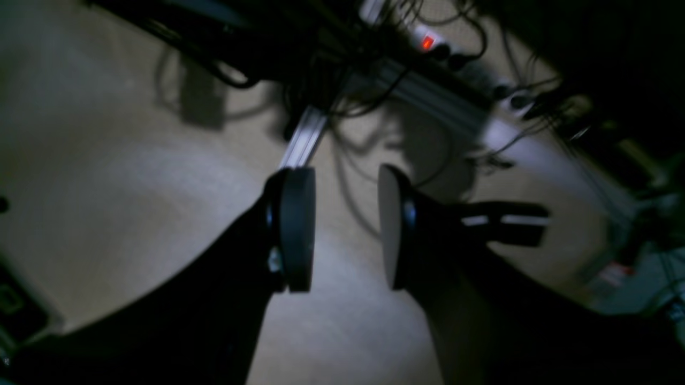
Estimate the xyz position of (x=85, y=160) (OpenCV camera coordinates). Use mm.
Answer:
(-302, -38, 340)

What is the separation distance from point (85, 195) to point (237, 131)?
222 mm

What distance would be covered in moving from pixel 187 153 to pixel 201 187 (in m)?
0.039

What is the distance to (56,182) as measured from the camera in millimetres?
357

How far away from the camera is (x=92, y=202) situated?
1.171 feet

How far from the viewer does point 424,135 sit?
1.021ft

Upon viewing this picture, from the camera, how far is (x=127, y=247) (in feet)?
1.212

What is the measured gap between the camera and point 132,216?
1.160 ft

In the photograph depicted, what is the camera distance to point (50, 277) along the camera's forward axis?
406mm

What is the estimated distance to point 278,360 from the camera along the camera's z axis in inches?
16.26

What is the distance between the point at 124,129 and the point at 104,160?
1.98 inches

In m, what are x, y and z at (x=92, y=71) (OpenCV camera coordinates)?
(-0.266, -0.129, 0.307)

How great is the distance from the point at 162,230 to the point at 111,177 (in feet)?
0.275

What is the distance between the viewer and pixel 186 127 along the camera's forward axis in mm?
310
